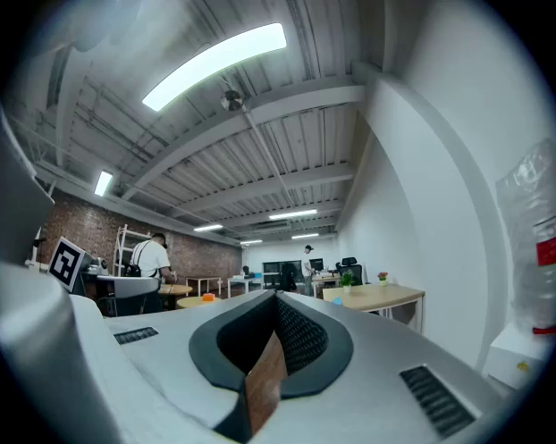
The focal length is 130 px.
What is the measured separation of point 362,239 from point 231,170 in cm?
529.1

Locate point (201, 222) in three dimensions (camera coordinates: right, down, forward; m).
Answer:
(-4.961, -0.012, 8.033)

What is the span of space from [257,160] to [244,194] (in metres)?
1.402

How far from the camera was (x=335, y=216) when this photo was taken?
8.952m

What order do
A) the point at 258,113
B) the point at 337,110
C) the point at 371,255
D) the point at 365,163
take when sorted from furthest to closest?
the point at 371,255 > the point at 365,163 > the point at 337,110 > the point at 258,113

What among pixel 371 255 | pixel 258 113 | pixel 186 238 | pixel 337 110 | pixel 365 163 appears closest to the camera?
pixel 258 113

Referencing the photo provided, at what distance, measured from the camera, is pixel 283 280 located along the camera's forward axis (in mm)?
5953

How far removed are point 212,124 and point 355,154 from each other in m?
3.607

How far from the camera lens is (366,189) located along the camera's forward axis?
3512 mm

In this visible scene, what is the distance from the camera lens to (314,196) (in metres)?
6.119

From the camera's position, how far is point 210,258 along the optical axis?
9443 millimetres

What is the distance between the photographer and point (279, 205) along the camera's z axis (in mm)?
6851

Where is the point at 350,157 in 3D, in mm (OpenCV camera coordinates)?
(2244, -1985, 3646)

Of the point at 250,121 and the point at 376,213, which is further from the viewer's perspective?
the point at 376,213

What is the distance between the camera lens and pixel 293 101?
172.7 centimetres

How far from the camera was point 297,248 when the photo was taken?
33.041 ft

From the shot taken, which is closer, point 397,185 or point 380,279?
point 397,185

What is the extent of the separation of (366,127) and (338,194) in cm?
391.5

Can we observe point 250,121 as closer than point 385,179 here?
Yes

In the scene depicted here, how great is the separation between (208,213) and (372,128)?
8034 millimetres

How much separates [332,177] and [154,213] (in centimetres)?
810.1

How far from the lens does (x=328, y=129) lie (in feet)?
9.327

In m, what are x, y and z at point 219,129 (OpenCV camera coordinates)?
(-1.080, -1.738, 2.101)
